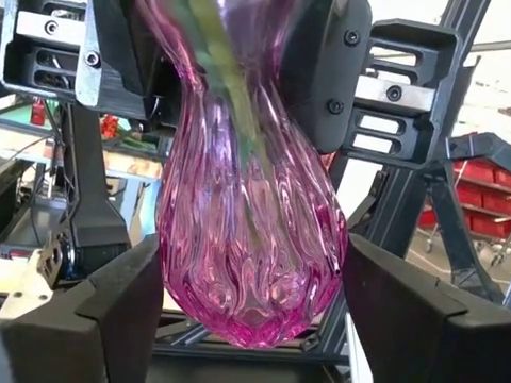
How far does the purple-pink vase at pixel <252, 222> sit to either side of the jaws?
Left by 0.2cm.
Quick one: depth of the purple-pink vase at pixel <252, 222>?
9.4cm.
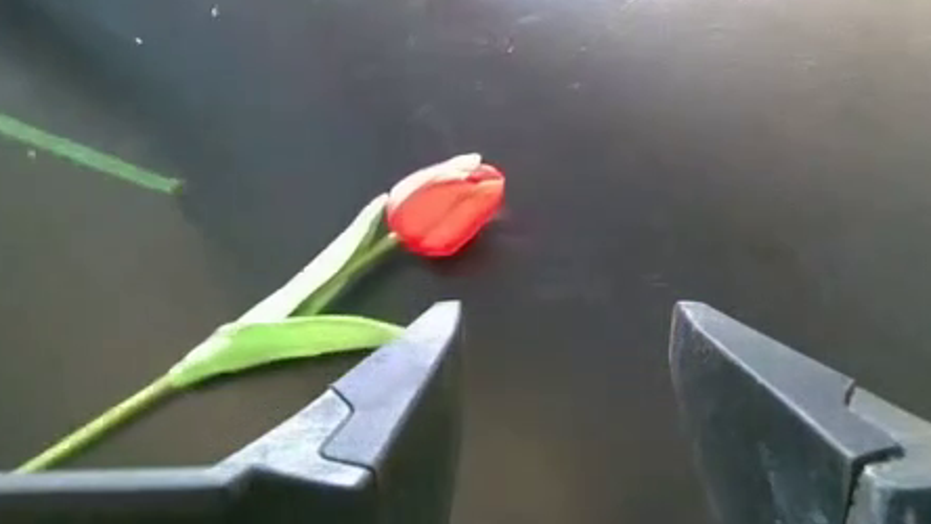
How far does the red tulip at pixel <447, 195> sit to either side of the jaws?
Left by 3.8cm.
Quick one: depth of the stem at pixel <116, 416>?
27.4cm.
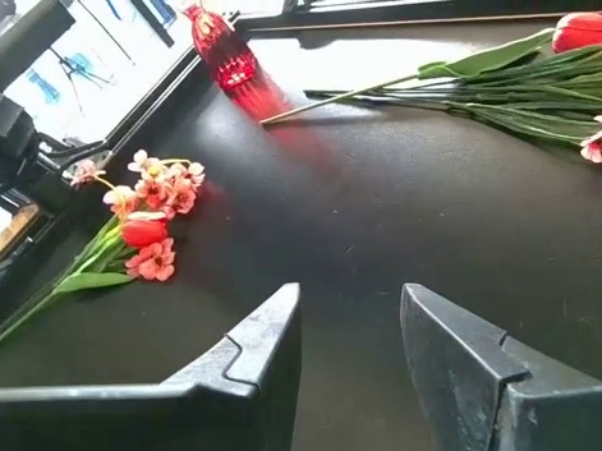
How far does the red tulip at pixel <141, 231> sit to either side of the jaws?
Left by 18.8cm.
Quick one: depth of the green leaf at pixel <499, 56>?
32.9cm.
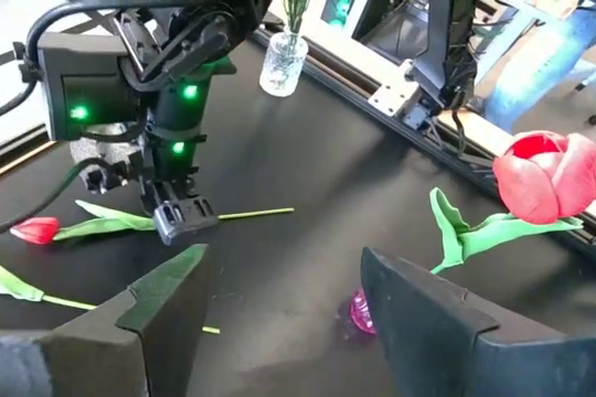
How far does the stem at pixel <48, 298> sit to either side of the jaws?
Left by 22.9cm.
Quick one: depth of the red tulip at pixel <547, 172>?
13.7cm.
